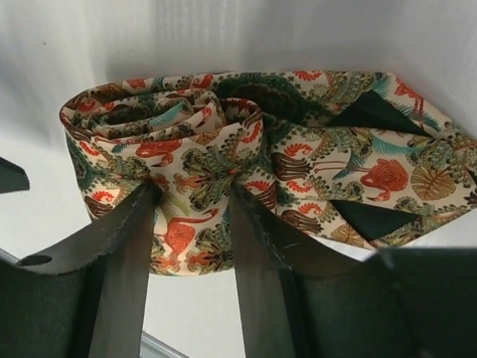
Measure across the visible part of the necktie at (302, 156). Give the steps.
Real span ≈ 14.0 cm
Edges: (79, 189), (466, 133)
Span in the image = √((466 − 79)² + (189 − 133)²) = 391 px
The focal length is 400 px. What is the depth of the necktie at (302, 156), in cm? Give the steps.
Distance = focal length × real span ÷ span in the image = 400 × 14.0 ÷ 391 = 14.3 cm
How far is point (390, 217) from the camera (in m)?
0.148
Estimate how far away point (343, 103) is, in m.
0.139
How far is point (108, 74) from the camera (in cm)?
19.4
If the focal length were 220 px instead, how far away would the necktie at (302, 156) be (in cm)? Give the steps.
Distance = focal length × real span ÷ span in the image = 220 × 14.0 ÷ 391 = 7.9 cm
